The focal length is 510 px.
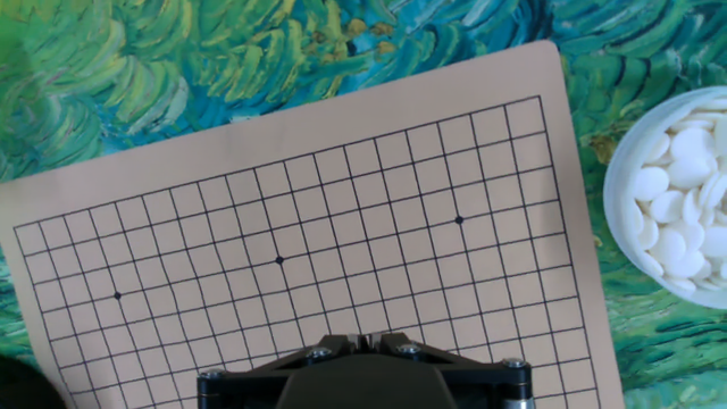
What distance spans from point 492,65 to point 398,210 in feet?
0.385

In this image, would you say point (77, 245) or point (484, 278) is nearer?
point (484, 278)

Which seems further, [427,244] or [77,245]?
[77,245]

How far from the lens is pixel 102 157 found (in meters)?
0.388

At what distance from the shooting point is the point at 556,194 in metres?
0.352

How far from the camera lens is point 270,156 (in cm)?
37.2

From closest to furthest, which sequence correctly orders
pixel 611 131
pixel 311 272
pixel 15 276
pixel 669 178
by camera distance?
pixel 669 178, pixel 611 131, pixel 311 272, pixel 15 276

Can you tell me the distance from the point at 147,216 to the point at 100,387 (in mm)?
154

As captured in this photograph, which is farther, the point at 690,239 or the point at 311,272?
the point at 311,272

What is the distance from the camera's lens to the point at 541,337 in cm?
37.2

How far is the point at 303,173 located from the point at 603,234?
0.213m

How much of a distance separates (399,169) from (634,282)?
18.0 cm

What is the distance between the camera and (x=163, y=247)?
0.395m

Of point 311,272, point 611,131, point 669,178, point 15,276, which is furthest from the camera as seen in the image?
point 15,276

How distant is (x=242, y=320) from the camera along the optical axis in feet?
1.305

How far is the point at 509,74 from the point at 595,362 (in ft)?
0.701

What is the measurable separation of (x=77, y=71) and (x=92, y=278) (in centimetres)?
15.9

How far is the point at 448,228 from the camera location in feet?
1.200

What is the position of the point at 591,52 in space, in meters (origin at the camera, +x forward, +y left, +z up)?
(0.333, -0.144, 0.103)

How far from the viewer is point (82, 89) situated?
0.380 m

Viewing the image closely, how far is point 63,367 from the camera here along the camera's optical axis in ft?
1.387

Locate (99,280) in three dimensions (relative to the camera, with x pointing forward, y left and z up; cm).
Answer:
(40.6, 21.2, -5.4)

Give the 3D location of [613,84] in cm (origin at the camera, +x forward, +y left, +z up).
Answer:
(33.5, -16.0, 8.3)
